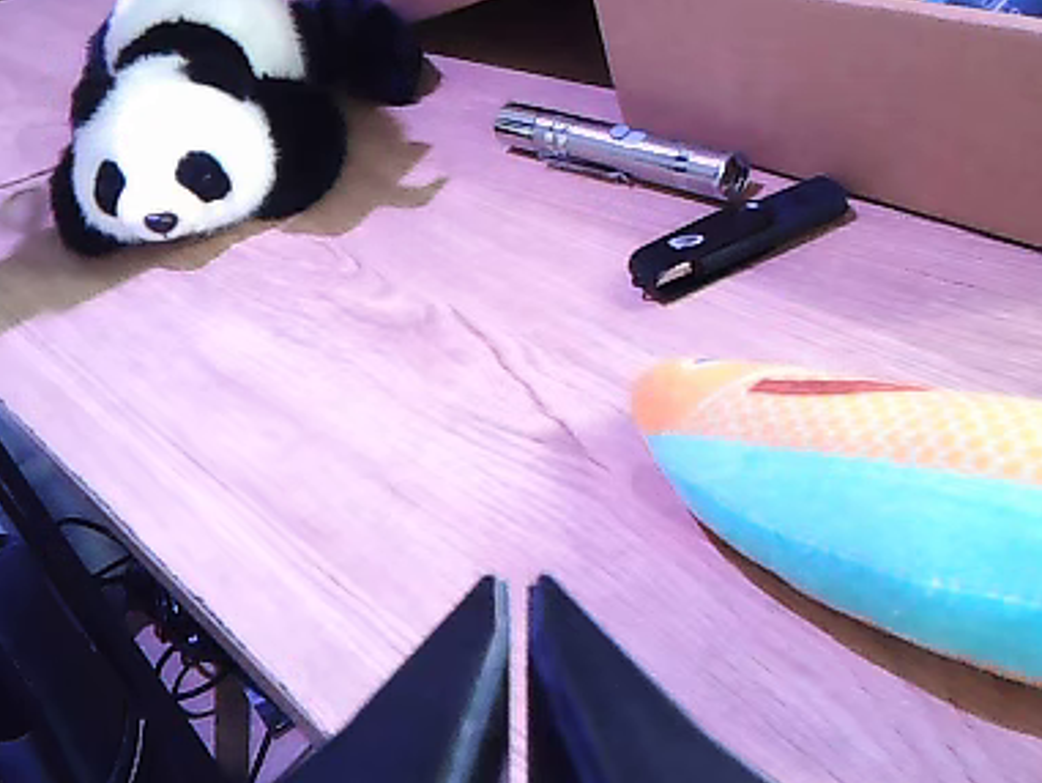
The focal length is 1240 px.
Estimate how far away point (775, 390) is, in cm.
27.0
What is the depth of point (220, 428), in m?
0.387
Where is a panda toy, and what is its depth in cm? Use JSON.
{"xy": [209, 121], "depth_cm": 46.6}
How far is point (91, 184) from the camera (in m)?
0.473
